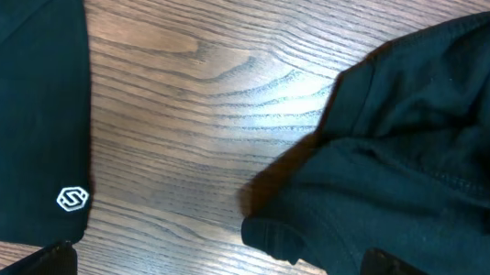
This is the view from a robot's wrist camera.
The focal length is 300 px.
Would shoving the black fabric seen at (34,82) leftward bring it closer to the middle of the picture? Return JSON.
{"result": "no"}
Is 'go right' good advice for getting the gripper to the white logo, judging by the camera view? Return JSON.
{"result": "no"}
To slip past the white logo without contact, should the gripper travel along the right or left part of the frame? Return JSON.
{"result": "right"}
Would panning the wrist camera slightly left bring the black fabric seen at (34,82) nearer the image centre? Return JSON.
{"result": "yes"}
